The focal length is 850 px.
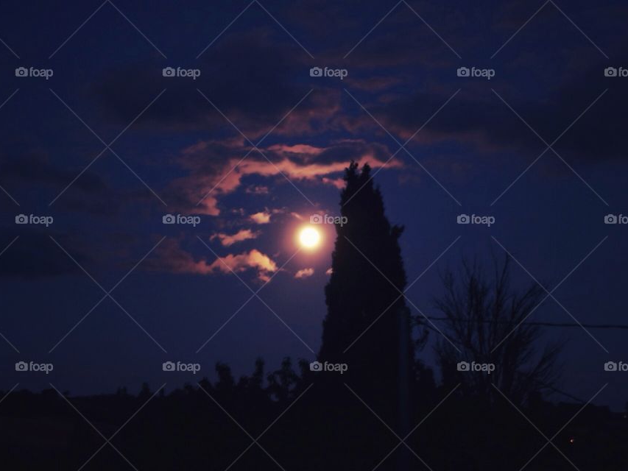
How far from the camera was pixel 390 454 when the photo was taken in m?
17.1

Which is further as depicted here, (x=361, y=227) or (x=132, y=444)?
(x=361, y=227)

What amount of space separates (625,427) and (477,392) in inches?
179

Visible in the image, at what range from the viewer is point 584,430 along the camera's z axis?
1658 centimetres

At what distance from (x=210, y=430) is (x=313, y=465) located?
2.27m

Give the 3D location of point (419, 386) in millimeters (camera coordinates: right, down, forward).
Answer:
(2406, 3457, 19436)

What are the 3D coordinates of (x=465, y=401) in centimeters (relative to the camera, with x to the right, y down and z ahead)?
(315, 345, 1767)

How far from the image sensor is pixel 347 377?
64.8ft

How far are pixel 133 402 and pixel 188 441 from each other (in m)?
1.75

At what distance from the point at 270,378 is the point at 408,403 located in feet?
14.1

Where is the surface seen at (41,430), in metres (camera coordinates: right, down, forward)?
(-5.81, 4.17, 18.14)

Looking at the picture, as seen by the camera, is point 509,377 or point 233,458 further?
point 509,377

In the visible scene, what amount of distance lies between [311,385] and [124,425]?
422cm

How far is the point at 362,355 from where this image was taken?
20093 mm

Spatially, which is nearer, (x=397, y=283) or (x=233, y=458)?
(x=233, y=458)

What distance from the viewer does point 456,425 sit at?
1708 cm

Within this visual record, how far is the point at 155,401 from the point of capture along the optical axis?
18236mm

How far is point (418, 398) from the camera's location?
1867 centimetres

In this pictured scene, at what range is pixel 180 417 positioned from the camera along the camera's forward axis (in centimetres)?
1791

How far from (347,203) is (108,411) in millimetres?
7709

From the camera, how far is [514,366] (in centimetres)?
2064
